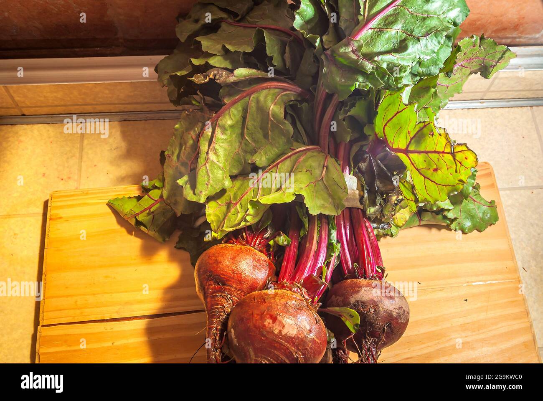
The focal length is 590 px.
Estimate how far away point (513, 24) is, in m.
0.804
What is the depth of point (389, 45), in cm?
54.2
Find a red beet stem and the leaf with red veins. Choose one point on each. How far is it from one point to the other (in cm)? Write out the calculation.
Red beet stem: at (291, 247), depth ≈ 62.7 cm
Leaf with red veins: at (280, 189), depth ≈ 58.5 cm
Difference across the image ≈ 6.1 cm
Depth difference = 62.7 - 58.5 = 4.2 cm
Distance = √(difference across the image² + depth difference²) = √(6.1² + 4.2²) = 7.4 cm
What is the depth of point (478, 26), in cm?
79.8
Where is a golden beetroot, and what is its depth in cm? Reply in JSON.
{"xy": [228, 285], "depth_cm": 59.0}
